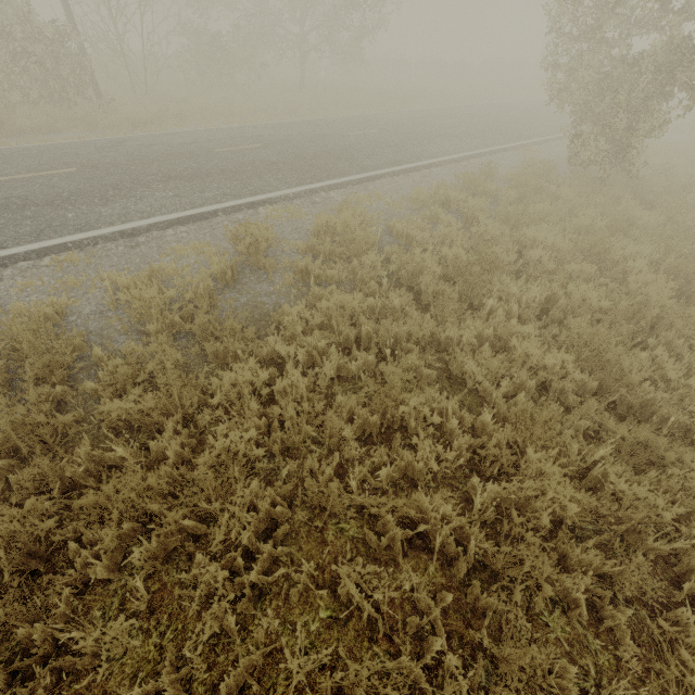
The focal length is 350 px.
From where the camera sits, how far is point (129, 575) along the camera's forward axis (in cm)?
273

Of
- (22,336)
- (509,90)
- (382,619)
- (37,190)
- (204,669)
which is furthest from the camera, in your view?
(509,90)

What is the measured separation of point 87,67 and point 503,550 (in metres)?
19.5

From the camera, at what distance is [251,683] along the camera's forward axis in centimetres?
215

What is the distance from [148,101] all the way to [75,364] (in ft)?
51.7

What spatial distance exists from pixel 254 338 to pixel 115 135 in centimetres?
1163

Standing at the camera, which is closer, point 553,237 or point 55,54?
point 553,237

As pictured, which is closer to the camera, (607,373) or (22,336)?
(22,336)

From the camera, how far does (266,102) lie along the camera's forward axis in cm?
1720

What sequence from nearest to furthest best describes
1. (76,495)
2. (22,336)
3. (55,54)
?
1. (76,495)
2. (22,336)
3. (55,54)

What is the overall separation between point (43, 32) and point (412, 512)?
19180 mm

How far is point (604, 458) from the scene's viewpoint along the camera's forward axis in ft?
11.4

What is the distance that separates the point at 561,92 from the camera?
1084 cm

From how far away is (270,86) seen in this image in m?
21.0

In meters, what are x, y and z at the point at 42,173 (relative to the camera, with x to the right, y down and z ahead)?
(-7.03, -4.02, 8.02)

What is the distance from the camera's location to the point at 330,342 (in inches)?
178

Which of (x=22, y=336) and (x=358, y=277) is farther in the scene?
(x=358, y=277)

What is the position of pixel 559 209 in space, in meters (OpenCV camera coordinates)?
(5.26, -3.43, 8.61)

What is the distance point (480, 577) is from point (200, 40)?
86.8 ft

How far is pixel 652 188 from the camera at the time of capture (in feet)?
29.7

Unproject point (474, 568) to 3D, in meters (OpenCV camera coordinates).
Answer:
(1.05, 1.83, 2.88)

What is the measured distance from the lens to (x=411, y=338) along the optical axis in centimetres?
454
